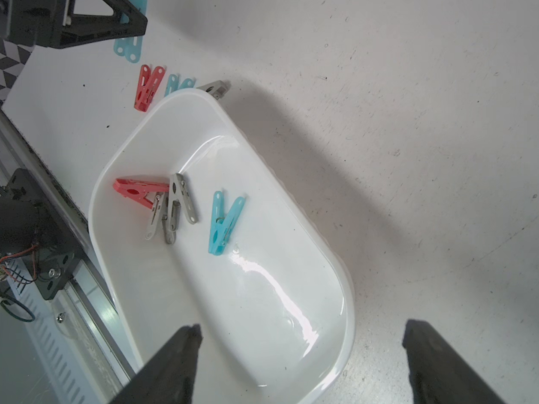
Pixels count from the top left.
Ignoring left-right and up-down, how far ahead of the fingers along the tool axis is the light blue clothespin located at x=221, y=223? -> 16.1 centimetres
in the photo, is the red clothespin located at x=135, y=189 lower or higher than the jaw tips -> Higher
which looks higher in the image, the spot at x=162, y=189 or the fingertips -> The spot at x=162, y=189
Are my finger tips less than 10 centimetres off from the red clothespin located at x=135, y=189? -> No
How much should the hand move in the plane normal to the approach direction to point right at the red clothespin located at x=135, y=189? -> 14.9 centimetres to the left / 6.3 centimetres down
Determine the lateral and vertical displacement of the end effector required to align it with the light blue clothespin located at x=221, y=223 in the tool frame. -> 5.8 centimetres to the left / 8.2 centimetres down
